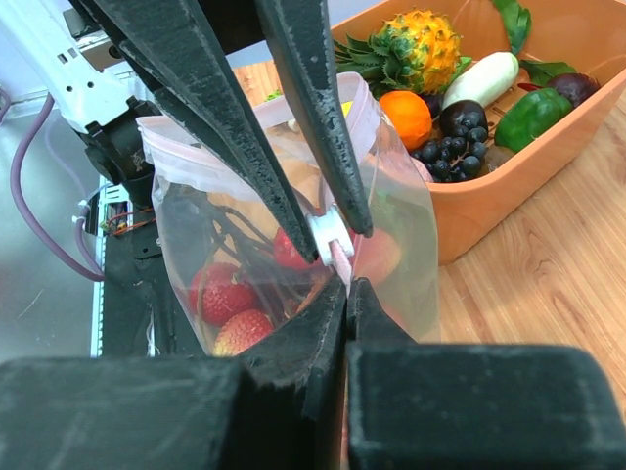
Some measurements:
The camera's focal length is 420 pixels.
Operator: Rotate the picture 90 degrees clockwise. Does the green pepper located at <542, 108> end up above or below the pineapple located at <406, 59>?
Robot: Below.
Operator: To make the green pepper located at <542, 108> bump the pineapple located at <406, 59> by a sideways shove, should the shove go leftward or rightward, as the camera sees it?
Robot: Leftward.
